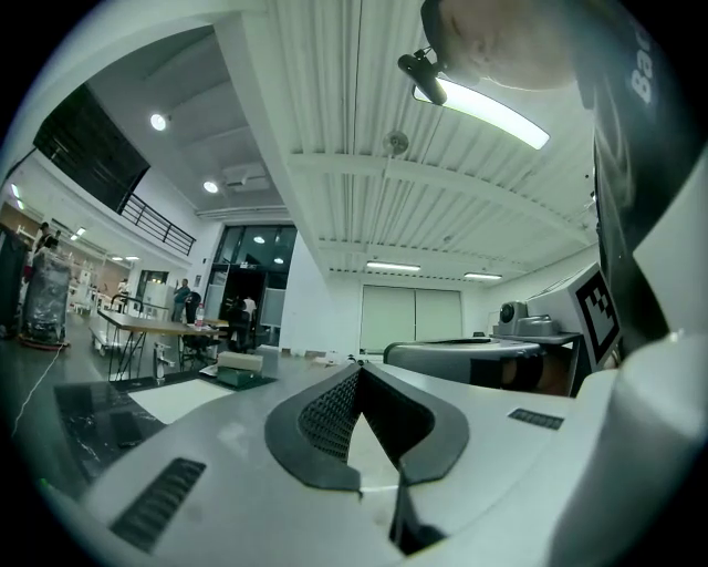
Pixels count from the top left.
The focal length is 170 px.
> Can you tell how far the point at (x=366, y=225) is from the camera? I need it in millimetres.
2767 mm
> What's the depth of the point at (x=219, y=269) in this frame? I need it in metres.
5.269 m
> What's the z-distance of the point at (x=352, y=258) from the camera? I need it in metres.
4.277 m
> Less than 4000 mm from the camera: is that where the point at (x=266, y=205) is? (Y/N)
N
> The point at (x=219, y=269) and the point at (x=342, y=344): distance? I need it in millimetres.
5360 mm
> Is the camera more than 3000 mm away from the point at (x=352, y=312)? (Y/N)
Y
